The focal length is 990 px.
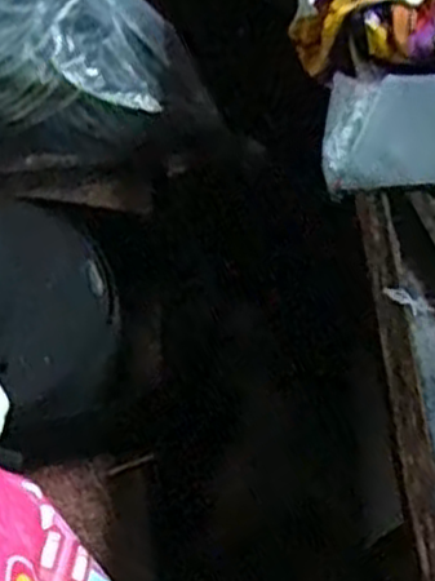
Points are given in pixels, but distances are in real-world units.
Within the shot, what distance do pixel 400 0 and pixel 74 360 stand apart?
0.994 ft

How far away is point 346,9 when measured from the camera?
0.55 m

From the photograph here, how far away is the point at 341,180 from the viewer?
0.44 m

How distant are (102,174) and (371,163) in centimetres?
42.1

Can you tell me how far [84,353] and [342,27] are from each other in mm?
268

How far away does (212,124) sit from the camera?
84.9 cm

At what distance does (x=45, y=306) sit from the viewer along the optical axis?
667 millimetres

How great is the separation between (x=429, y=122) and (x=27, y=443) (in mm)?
337

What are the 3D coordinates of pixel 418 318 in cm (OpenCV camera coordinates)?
(8.5, 1.2, 41.8)

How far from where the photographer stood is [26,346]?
650 millimetres

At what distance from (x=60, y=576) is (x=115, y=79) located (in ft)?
1.45

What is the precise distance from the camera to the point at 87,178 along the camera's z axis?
0.83 m

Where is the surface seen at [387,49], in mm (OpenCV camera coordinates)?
(89, -123, 531)

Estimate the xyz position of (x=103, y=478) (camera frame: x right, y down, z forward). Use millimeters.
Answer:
(-75, 124, 656)

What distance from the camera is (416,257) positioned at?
1.448 ft

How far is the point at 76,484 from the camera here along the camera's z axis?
25.78 inches

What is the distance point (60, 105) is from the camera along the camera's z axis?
0.80 m
